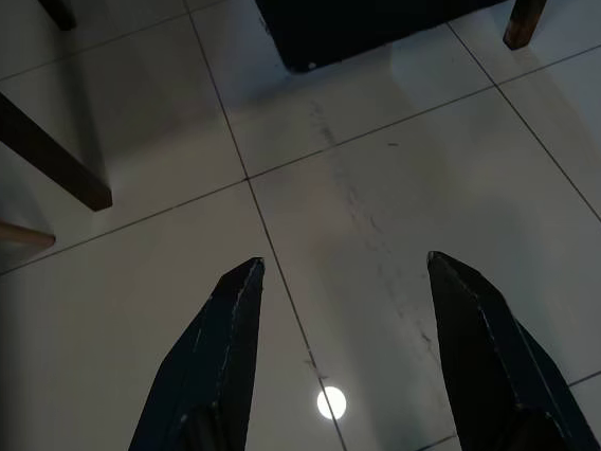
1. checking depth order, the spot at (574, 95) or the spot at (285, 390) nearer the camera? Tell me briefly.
Going with the spot at (285, 390).
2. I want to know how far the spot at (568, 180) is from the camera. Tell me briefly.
Maybe 29.5 in.
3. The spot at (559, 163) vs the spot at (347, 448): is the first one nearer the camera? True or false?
False.
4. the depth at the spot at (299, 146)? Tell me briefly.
Looks like 33.3 in.
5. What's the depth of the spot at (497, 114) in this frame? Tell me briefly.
Approximately 32.2 in.
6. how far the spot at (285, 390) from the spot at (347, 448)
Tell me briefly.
It comes to 4.7 in.
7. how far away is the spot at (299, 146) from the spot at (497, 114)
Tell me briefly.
Best guess: 15.3 in.
